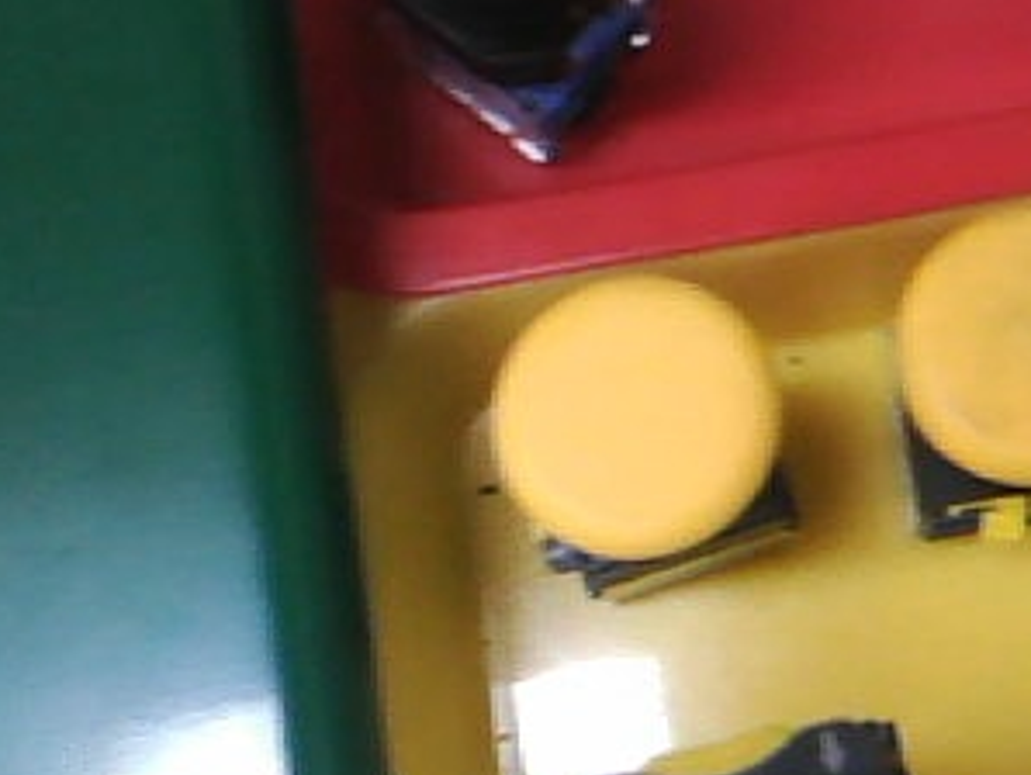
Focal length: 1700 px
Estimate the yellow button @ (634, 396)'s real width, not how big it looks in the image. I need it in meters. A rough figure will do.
Something like 0.04 m.
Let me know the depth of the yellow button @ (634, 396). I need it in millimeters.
It's roughly 225 mm from the lens.
